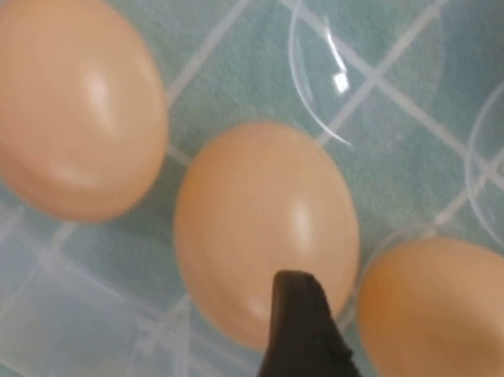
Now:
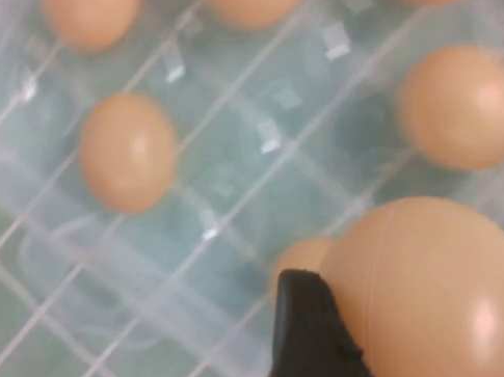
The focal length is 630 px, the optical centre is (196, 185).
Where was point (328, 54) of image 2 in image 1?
out of view
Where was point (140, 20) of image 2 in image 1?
out of view
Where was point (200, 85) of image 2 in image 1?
out of view
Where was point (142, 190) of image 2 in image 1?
[123, 174]
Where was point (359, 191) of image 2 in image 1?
[497, 138]
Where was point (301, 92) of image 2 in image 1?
out of view
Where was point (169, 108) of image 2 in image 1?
[148, 1]
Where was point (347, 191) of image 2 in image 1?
[477, 139]
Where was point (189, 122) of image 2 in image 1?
[188, 26]
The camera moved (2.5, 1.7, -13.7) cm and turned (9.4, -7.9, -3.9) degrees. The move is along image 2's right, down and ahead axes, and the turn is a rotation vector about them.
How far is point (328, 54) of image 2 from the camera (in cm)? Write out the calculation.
Match in image 1: out of view, so can't triangulate
Depth by eye ≈ 28.5 cm
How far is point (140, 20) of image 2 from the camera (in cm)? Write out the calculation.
Match in image 1: out of view, so can't triangulate
Depth by eye ≈ 30.1 cm
